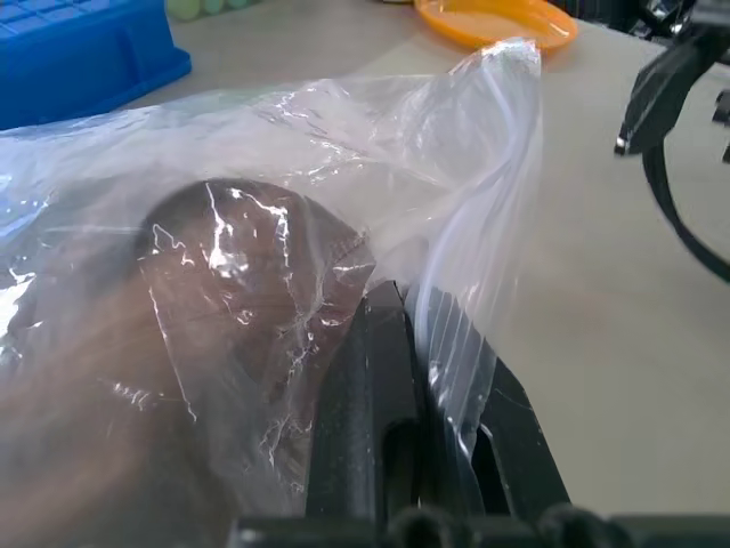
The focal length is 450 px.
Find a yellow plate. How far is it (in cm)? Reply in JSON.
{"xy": [513, 16], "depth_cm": 53.0}
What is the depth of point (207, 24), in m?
0.457
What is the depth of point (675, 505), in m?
0.178
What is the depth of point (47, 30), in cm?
28.3
